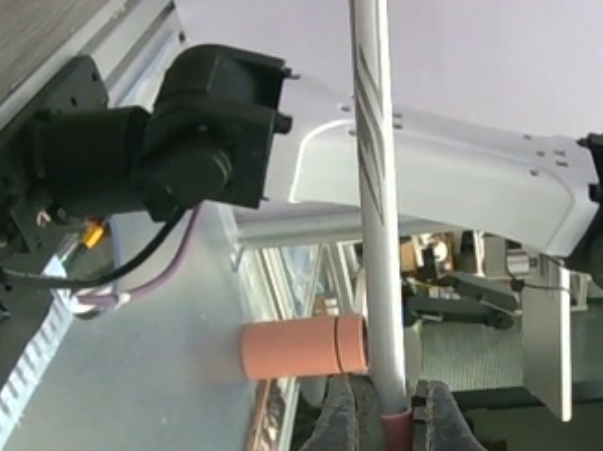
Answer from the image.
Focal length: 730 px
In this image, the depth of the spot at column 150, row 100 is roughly 64.7 cm.
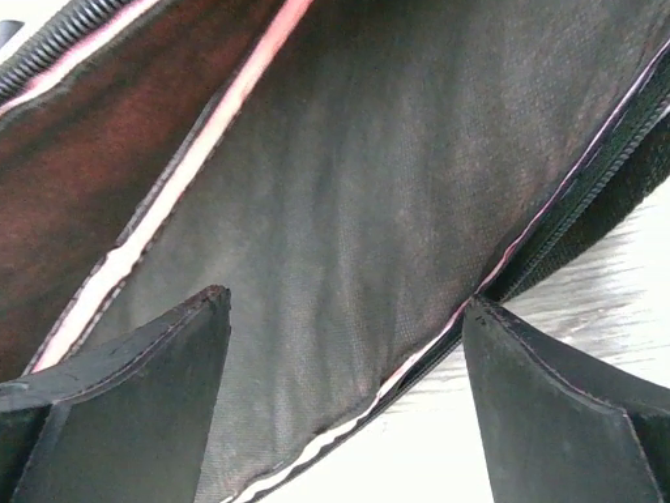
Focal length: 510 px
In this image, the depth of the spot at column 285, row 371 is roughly 25.7 cm.
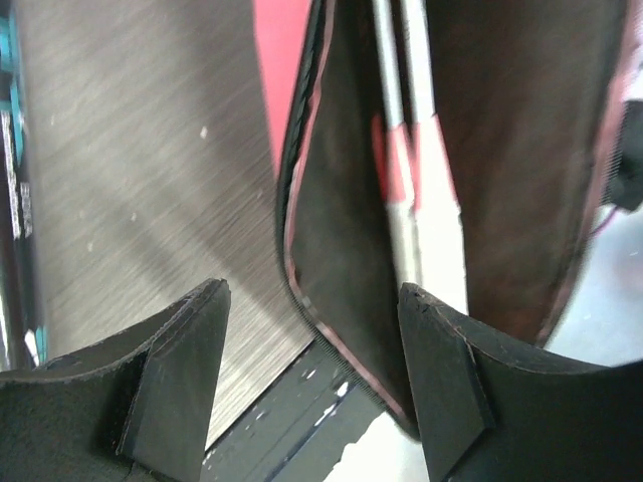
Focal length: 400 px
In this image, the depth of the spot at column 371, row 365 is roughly 22.8 cm.
